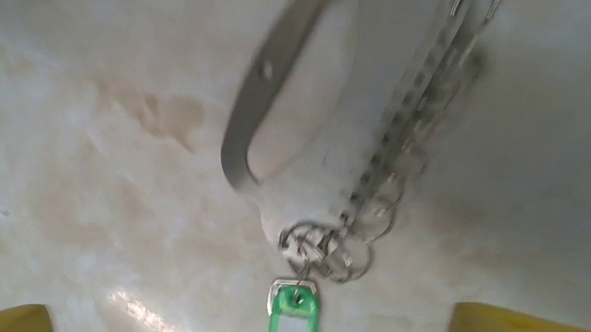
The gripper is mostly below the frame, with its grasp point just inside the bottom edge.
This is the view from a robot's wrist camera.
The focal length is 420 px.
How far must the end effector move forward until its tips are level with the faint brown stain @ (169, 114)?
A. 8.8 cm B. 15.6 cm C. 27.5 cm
B. 15.6 cm
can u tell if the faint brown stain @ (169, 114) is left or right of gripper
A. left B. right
A. left
